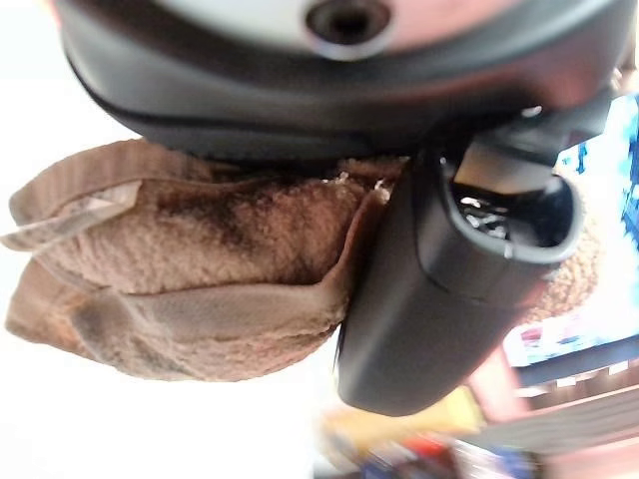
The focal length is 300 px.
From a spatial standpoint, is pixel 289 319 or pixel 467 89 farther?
pixel 289 319

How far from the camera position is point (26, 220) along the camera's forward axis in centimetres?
7.6

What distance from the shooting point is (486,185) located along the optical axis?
0.189 feet

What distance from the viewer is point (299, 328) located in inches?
3.07

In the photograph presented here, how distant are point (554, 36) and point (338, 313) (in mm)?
65

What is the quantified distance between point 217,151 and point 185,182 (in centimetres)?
1.0

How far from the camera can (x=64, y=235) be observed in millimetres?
71

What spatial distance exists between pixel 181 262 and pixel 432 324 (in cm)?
5.6

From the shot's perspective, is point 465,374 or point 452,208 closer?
point 452,208

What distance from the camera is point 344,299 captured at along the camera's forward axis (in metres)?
0.076

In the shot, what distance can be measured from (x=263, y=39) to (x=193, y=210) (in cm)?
3.9

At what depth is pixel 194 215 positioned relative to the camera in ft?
0.223

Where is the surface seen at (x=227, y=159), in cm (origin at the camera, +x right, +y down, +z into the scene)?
(-2.4, -2.1, 6.9)

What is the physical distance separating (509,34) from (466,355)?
2.35 inches

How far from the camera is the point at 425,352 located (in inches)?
2.70

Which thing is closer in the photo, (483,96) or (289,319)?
(483,96)

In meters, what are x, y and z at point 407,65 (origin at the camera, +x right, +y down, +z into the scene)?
(0.012, -0.030, 0.049)

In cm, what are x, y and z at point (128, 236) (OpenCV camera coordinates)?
(-4.7, -0.4, 6.9)

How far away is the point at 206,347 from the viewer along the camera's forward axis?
0.260 feet

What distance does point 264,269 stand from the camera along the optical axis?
0.225ft

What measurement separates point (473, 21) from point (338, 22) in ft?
0.061
